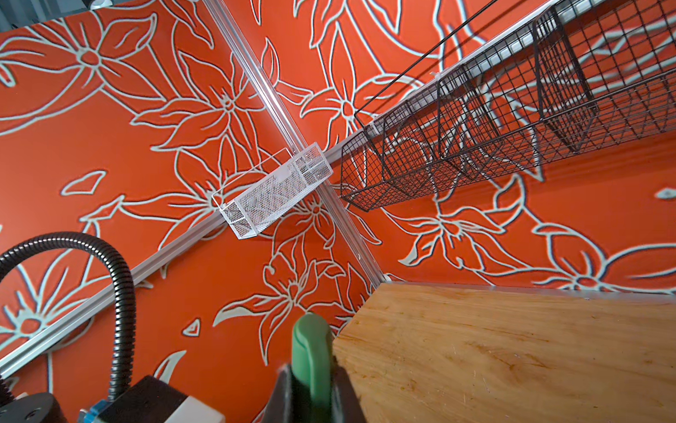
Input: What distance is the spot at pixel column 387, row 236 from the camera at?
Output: Maybe 811 mm.
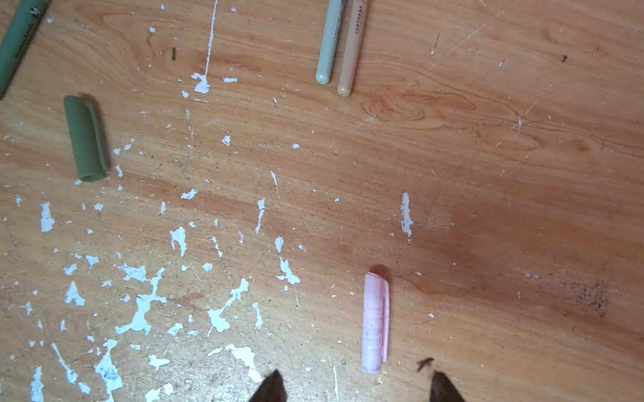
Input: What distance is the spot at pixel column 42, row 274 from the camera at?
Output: Maybe 233 mm.
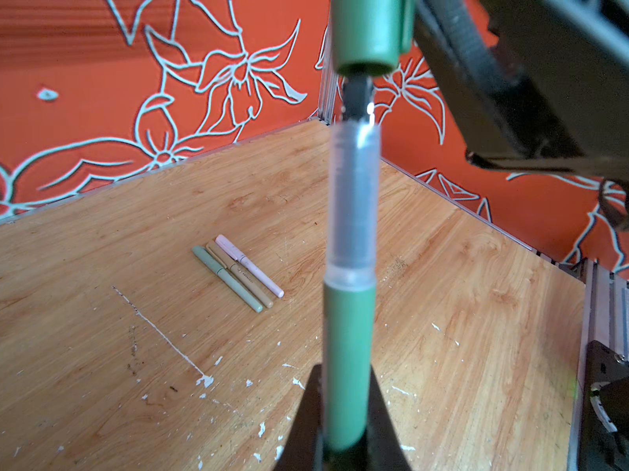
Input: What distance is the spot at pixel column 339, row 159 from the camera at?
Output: Maybe 49 mm.
